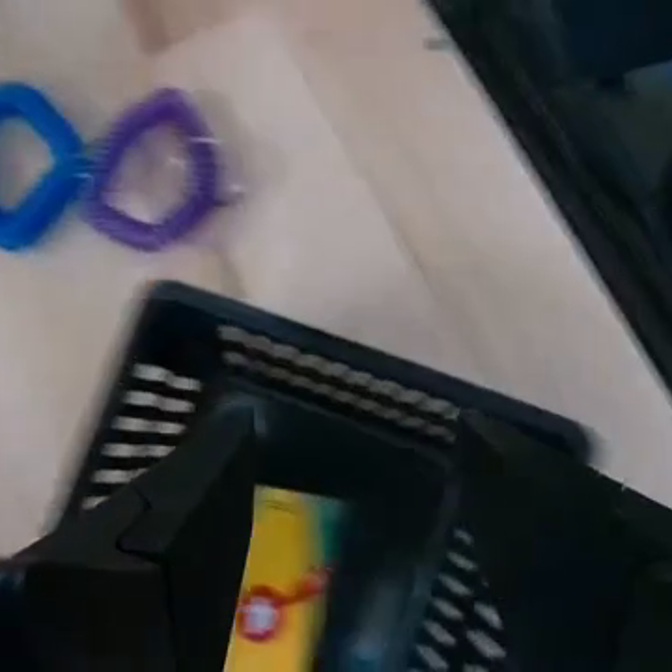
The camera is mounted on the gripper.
**Question:** Suppose you drive the end effector forward by 2 cm. Would you still come up short of the yellow packet at (284, 598)?
**Answer:** Yes

**Question:** Distance from the end of the fingers to the black basket at (258, 374), please.
**Answer:** The black basket at (258, 374) is 7.3 cm away.

**Question:** Is the tool tip left of the yellow packet at (284, 598)?
**Answer:** No

**Question:** Before grasping, in my camera's picture, do I need to go up or down to point straight at the yellow packet at (284, 598)?
**Answer:** Head down to aim at the yellow packet at (284, 598).

